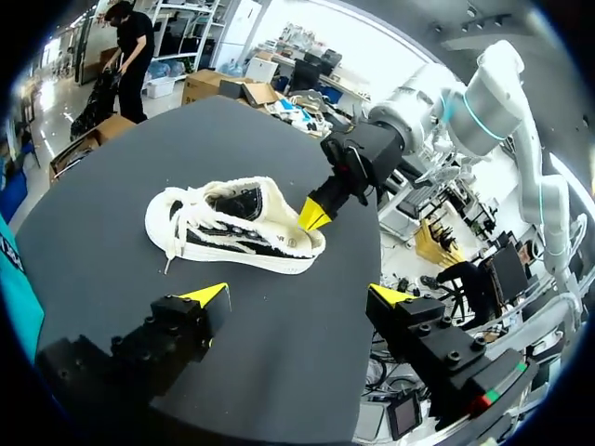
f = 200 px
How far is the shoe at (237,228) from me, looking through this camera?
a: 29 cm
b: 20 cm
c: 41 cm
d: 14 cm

b

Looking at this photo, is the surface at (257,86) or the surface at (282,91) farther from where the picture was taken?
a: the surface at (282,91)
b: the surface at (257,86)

a

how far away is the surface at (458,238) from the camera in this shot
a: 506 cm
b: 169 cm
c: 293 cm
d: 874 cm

c

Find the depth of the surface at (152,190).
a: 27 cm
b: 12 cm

a

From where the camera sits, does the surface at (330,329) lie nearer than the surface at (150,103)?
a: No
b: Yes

b

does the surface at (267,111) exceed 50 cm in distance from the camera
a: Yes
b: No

a

